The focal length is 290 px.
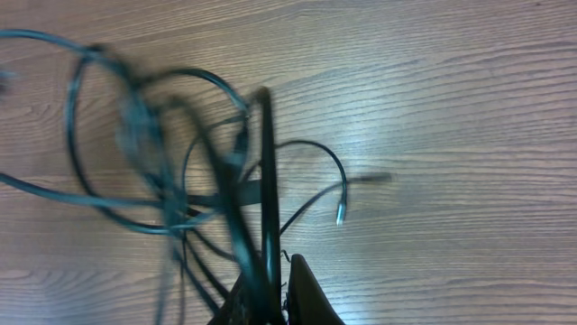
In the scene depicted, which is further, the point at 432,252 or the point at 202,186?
the point at 202,186

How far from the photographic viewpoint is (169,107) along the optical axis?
455 mm

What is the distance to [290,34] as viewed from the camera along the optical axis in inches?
16.44

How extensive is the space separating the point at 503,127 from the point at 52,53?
2.314ft

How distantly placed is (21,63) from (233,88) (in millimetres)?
406

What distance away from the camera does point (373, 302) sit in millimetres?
388

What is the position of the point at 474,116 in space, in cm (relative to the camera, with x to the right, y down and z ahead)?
(23.9, -5.7, 36.8)

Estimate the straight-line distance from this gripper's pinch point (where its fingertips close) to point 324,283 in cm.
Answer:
33.9

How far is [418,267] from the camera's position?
1.240 feet

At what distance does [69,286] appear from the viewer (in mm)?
487

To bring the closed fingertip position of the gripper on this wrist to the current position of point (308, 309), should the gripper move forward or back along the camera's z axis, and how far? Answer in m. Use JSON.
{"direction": "back", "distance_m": 0.033}

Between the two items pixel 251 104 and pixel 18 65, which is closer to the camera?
pixel 251 104

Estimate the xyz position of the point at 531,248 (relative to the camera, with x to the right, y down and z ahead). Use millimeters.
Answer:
(299, 106, 352)

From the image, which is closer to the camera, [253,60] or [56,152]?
[253,60]

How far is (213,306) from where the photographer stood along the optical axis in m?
0.434

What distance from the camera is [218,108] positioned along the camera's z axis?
0.438m

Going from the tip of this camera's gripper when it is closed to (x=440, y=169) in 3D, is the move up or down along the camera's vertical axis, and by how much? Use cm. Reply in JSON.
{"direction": "up", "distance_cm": 2.4}

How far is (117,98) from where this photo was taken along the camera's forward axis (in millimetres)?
473

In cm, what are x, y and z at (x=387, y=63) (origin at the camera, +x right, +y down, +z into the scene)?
(13.6, -13.0, 39.0)

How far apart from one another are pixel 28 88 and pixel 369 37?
22.86 inches

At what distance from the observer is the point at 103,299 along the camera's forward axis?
0.473 meters

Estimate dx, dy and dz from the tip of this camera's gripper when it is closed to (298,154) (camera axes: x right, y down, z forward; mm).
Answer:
(18, -44, 317)

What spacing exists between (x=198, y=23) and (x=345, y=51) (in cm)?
22.9

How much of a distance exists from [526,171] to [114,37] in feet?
2.066

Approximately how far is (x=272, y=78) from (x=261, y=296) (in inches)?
15.01
